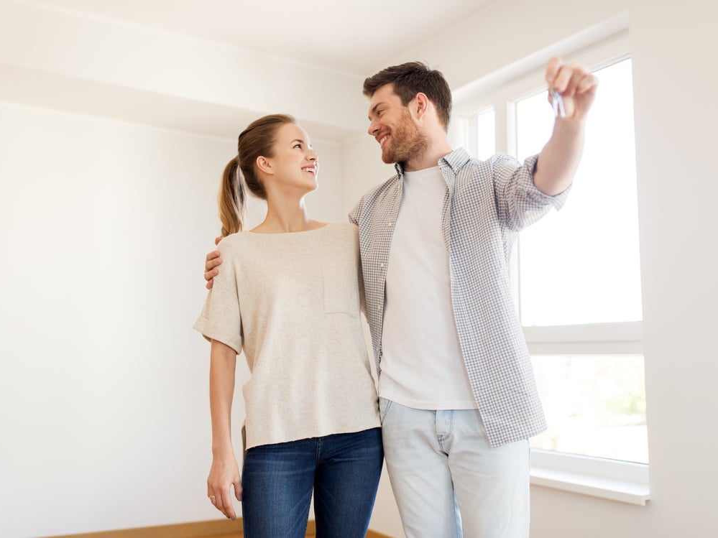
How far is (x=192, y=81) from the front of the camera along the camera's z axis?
346 centimetres

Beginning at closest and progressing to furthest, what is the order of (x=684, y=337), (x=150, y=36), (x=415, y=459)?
(x=415, y=459) < (x=684, y=337) < (x=150, y=36)

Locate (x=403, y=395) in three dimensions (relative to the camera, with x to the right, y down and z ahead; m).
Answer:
(0.09, 0.27, 1.50)

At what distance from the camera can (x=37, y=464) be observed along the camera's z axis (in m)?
3.32

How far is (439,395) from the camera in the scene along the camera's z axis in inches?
57.5

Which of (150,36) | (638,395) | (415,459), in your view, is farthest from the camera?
(150,36)

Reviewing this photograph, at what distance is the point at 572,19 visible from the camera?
9.13ft

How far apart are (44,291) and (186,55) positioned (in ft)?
4.47

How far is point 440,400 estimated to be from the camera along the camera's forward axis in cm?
146

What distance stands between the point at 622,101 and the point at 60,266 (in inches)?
106

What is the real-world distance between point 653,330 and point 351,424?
51.9 inches

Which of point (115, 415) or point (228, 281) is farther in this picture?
point (115, 415)

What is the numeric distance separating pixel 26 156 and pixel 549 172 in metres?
2.98

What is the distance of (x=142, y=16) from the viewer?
3.25m

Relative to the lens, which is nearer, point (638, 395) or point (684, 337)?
point (684, 337)

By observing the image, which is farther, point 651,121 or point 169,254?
point 169,254

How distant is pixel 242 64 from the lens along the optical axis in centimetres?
363

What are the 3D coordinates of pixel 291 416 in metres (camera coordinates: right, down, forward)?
(-0.14, 0.31, 1.47)

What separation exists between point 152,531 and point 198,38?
2505 millimetres

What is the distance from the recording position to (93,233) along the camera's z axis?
358cm

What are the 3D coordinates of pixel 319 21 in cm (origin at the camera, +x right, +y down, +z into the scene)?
(-19, -118, 334)

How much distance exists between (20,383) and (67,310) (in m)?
0.41

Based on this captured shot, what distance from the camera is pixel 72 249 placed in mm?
3523
